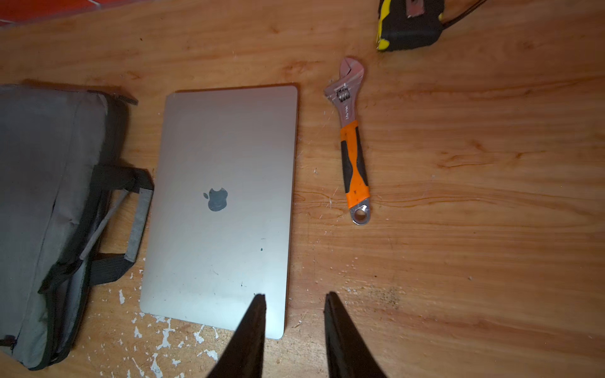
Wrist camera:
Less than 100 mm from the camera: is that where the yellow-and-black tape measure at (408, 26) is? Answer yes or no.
No
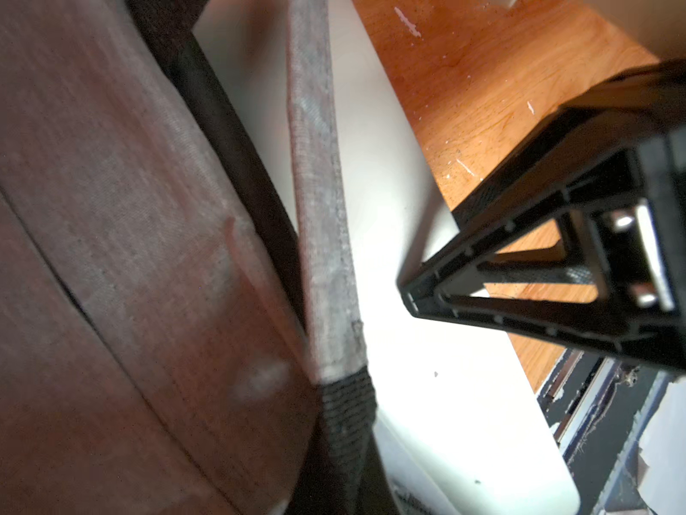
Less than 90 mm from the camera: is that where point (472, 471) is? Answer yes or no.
No
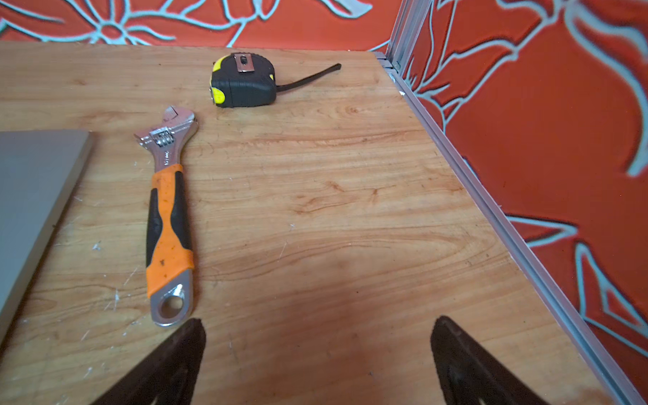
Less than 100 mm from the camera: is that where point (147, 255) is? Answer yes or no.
No
